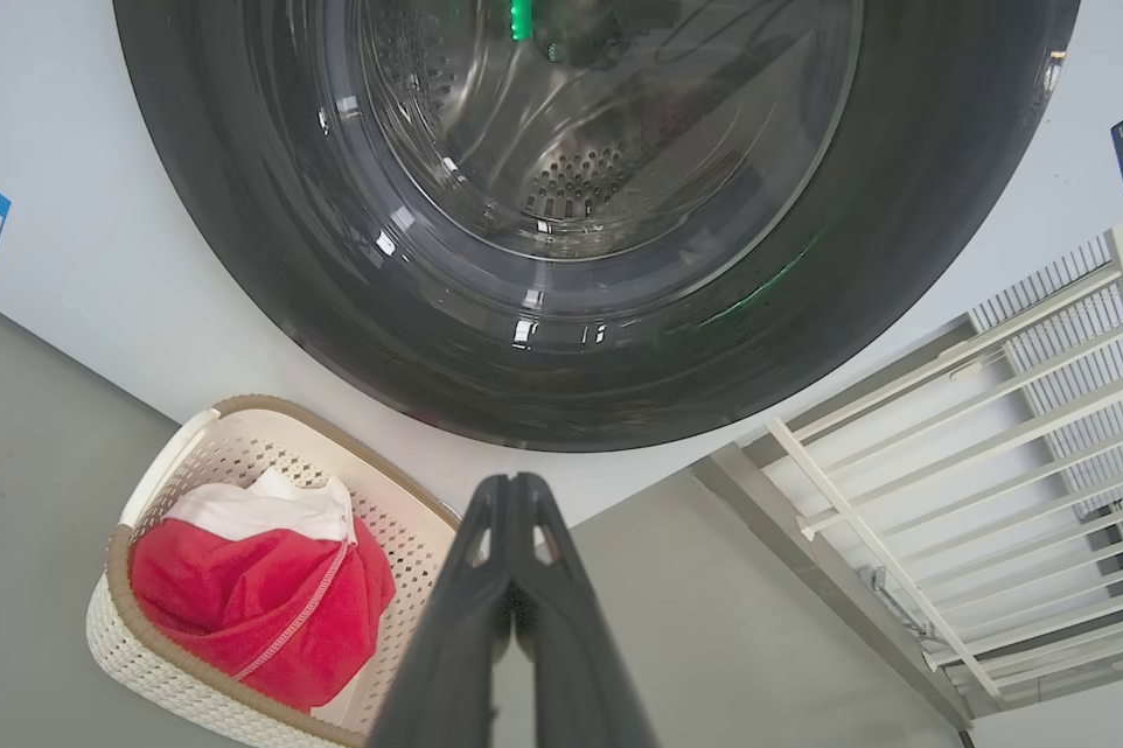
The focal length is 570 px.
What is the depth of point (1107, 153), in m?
0.315
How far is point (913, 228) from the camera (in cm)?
31.4
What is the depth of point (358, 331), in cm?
39.0
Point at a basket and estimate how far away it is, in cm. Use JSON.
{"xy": [161, 679], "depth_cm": 31.6}
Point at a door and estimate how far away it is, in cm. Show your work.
Position in the image: (288, 247)
Edge pixels: (194, 221), (981, 221)
Span in the image = 981 - 194 = 787 px
True span ≈ 46.2 cm
Distance = focal length * true span / span in the image = 570 * 46.2 / 787 = 33.5 cm
